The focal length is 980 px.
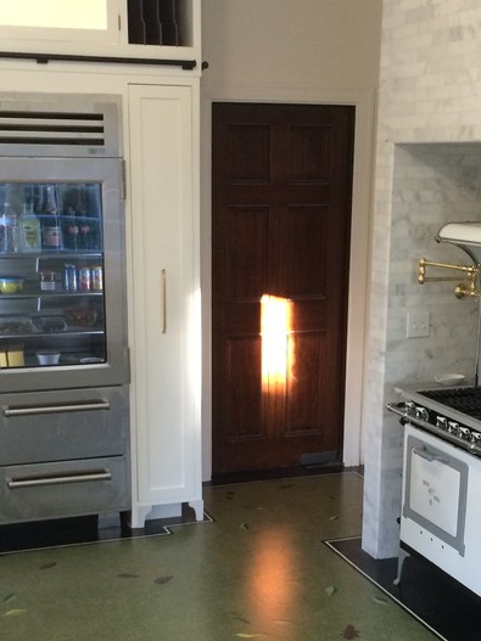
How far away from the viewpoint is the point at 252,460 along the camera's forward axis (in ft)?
19.2

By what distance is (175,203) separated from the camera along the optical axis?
476 cm

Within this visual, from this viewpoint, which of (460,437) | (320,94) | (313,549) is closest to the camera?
(460,437)

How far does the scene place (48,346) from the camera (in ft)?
15.5

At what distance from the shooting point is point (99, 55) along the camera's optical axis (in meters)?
4.58

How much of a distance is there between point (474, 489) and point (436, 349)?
86 centimetres

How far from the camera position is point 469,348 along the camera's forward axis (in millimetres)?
4485

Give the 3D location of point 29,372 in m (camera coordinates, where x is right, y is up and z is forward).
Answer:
(-0.99, -0.25, 4.65)

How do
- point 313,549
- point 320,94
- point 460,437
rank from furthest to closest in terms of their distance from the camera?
point 320,94, point 313,549, point 460,437

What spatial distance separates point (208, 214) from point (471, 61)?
209 cm

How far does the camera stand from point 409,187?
426cm

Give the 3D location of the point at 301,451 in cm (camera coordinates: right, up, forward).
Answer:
(37, -80, 596)

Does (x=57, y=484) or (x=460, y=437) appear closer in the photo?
(x=460, y=437)

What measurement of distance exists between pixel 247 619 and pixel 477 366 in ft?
4.98

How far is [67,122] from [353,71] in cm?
185

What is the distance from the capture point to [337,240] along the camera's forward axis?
5.81 metres

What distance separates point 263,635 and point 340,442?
233 centimetres

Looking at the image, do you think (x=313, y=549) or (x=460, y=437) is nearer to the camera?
(x=460, y=437)

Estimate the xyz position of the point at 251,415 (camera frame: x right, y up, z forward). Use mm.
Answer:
(65, -563, 5801)

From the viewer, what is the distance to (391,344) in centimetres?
437

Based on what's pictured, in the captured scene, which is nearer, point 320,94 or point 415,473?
point 415,473

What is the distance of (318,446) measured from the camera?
19.7 ft

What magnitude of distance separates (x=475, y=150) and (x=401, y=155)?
1.16 feet
